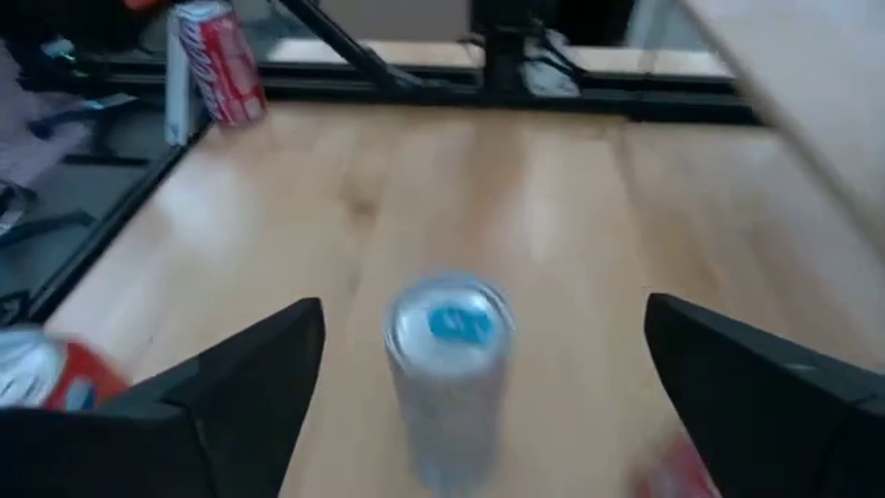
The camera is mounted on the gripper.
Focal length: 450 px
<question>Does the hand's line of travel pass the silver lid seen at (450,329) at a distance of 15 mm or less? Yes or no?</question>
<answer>No.</answer>
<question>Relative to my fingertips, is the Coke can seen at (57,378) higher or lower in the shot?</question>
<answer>Lower.</answer>
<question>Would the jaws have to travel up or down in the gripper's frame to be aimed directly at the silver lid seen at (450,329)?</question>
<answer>Down.</answer>
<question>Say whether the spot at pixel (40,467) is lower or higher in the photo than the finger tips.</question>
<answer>Lower.</answer>
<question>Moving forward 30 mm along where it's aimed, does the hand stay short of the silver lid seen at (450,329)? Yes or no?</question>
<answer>Yes.</answer>
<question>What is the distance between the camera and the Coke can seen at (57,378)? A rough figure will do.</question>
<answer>179 mm.</answer>
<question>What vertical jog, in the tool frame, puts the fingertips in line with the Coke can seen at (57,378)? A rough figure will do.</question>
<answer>Down 55 mm.</answer>
